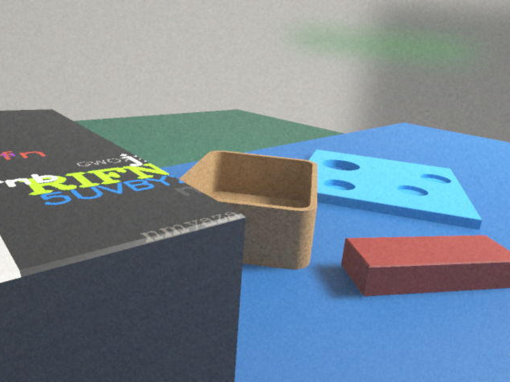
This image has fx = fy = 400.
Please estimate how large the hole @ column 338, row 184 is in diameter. approx. 33 millimeters
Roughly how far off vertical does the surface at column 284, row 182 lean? approx. 0°
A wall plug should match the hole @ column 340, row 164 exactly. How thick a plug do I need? approx. 46 millimeters
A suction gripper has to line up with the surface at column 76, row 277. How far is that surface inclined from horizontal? approx. 90°
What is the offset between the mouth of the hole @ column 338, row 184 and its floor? approx. 7 millimeters
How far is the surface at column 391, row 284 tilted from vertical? approx. 0°
